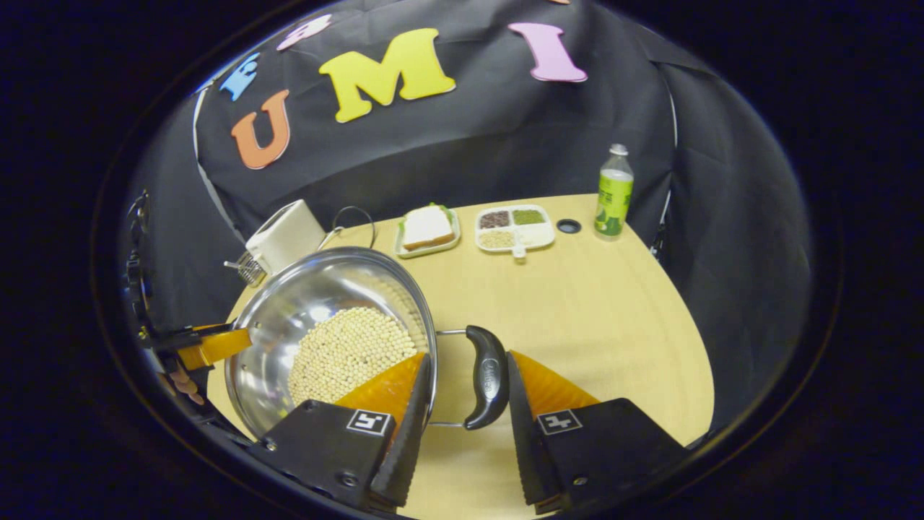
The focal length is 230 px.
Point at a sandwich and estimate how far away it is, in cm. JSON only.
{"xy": [428, 232], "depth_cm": 50.2}
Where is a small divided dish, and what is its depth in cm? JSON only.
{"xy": [515, 230], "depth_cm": 48.3}
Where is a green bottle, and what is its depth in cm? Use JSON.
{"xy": [617, 178], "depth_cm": 31.3}
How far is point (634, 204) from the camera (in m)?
0.692
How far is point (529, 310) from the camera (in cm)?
34.1
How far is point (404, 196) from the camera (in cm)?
70.6
